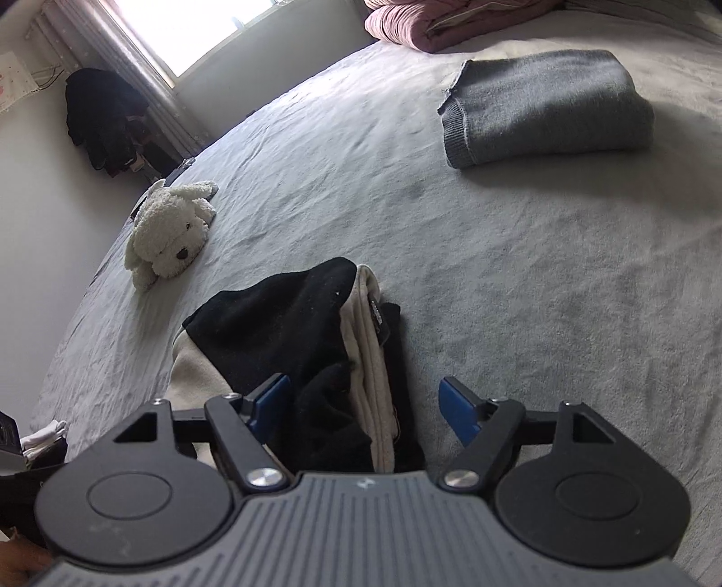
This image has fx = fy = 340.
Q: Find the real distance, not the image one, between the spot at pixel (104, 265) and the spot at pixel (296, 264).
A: About 1304 mm.
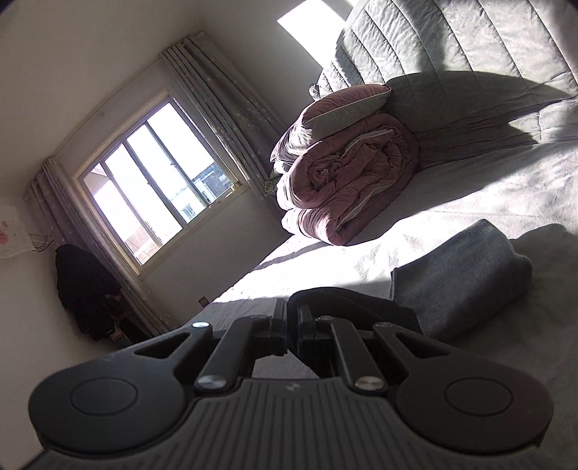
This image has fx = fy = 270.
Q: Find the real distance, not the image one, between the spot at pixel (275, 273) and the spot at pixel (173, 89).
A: About 2294 mm.
